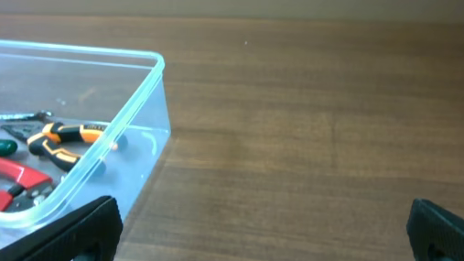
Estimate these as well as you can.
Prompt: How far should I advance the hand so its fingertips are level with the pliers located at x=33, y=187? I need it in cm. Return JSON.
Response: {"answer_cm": 14}

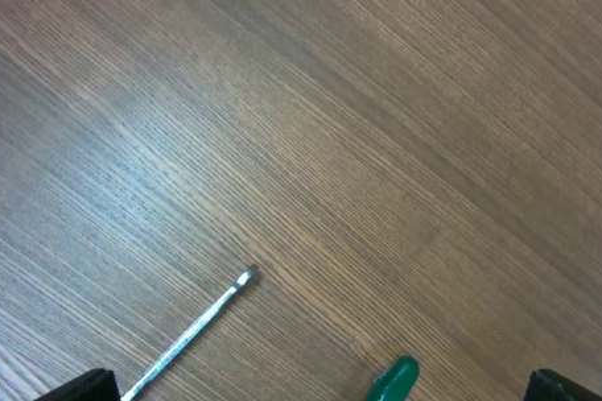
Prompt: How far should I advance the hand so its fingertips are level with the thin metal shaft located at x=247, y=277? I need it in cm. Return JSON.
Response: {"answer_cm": 15}

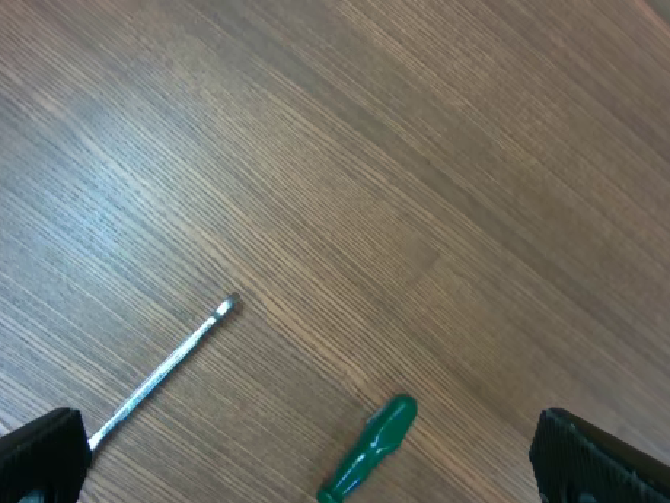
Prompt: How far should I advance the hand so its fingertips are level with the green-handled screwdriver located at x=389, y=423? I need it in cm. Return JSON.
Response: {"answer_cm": 12}

